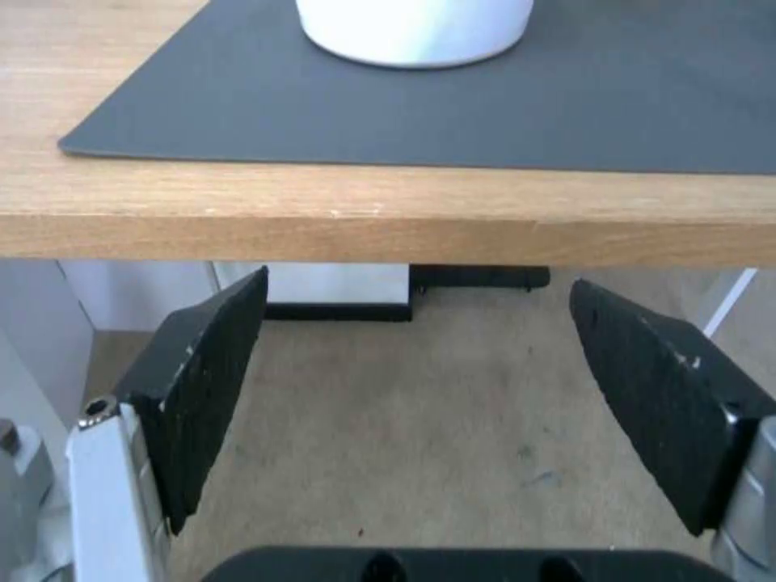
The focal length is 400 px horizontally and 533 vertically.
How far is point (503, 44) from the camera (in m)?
0.28
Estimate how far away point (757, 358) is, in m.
1.09
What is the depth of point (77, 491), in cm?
6.4
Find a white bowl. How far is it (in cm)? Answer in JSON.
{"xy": [392, 33], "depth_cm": 25.7}
